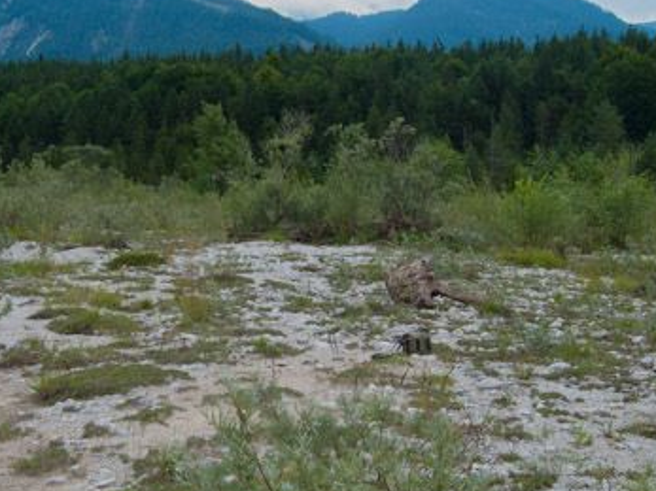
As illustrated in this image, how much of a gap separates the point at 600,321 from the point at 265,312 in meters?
4.56

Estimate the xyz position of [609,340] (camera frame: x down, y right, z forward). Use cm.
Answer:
(119, 345, 1219)

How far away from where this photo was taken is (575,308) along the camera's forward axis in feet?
46.5

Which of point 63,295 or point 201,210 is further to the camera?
point 201,210

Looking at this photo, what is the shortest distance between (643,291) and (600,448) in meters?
8.26

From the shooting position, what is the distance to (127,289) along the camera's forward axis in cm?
1582

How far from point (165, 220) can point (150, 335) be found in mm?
14121

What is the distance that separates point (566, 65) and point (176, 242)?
193 ft

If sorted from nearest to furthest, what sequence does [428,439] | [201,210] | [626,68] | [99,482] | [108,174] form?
[428,439]
[99,482]
[201,210]
[108,174]
[626,68]

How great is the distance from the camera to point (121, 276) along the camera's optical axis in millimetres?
17534

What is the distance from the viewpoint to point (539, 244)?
70.5 ft

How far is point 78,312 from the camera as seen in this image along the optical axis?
43.3 ft

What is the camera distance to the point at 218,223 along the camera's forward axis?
2546 centimetres

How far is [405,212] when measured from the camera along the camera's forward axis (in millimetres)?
22905

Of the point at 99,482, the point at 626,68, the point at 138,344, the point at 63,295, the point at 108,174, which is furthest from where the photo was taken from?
the point at 626,68

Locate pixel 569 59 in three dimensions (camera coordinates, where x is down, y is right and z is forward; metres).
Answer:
(-14.79, 18.85, 76.85)

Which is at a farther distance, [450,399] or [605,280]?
[605,280]

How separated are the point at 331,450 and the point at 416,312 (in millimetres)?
9355

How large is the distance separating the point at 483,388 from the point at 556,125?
2438 inches

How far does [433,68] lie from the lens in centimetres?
8090

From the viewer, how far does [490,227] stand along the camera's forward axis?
22502mm

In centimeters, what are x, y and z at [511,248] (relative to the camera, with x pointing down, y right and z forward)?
(6, 390, 2091)

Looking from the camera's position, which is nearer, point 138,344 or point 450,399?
point 450,399
